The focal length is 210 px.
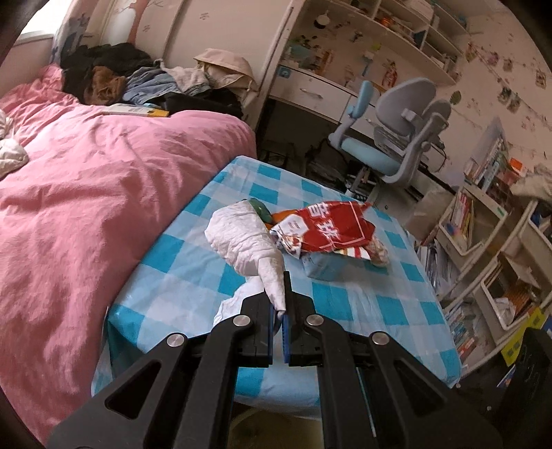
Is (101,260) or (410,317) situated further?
(410,317)

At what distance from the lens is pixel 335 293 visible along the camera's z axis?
0.863 ft

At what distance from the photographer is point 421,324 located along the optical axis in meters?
0.252

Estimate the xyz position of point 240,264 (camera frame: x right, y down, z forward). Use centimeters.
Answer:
(-1.8, 2.2, 11.5)

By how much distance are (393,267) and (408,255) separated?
9.7 cm

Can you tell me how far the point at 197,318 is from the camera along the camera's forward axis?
17.1cm

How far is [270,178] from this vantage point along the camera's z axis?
47.5 cm

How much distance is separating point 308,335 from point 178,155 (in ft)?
1.182

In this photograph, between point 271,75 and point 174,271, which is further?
point 271,75

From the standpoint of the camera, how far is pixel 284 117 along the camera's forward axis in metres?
1.463

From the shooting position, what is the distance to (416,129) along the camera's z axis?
2.090ft

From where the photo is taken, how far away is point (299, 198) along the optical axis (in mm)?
448

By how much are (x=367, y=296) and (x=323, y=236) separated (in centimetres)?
11.8

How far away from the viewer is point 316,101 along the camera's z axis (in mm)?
972

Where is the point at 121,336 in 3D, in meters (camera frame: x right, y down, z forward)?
(-0.134, 0.098, 0.131)

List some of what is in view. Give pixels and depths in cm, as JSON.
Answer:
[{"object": "white tissue wad", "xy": [242, 238], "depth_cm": 11.5}]

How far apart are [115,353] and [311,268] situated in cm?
24.5
